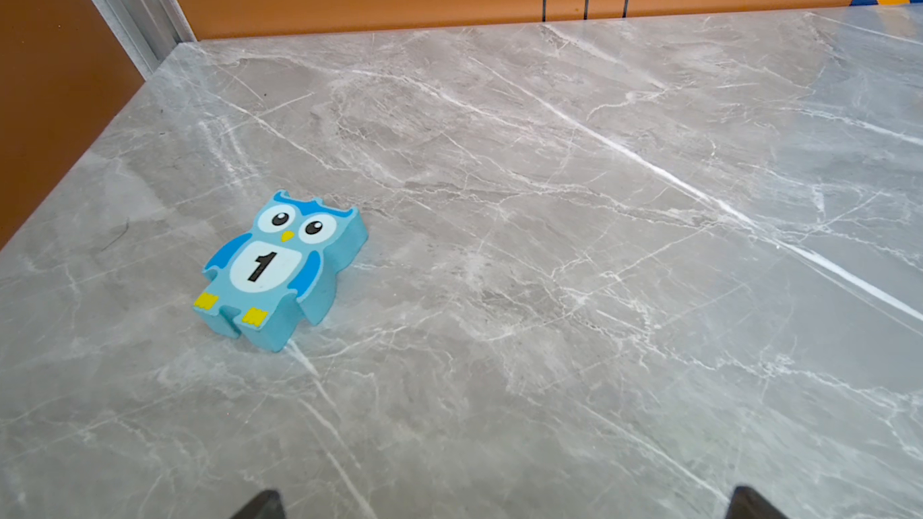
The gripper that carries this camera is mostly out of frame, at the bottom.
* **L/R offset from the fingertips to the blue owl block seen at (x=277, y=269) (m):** left by 0.098
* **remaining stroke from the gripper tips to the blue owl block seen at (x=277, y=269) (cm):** 10.8
